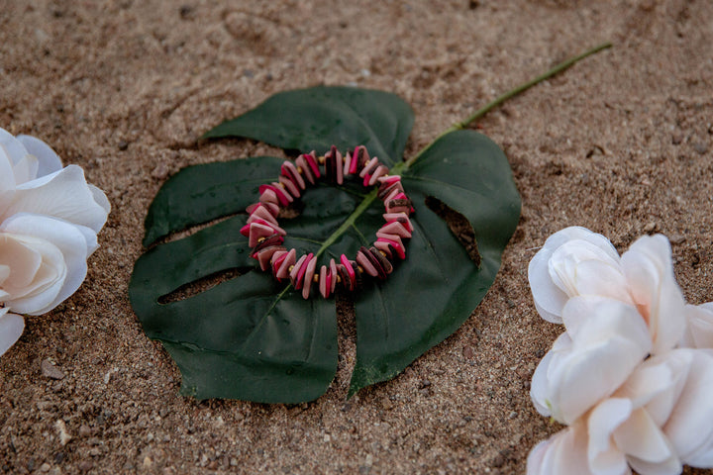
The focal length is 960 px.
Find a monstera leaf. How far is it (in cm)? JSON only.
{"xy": [331, 224], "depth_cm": 49.3}
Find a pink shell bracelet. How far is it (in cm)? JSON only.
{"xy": [306, 264], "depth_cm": 46.3}
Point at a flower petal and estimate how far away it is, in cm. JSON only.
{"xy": [592, 356], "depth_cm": 37.5}
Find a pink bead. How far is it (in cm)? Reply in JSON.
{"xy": [308, 276], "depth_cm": 45.8}
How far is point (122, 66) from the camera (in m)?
0.573
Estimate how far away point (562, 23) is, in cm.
59.8
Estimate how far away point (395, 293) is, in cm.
46.9
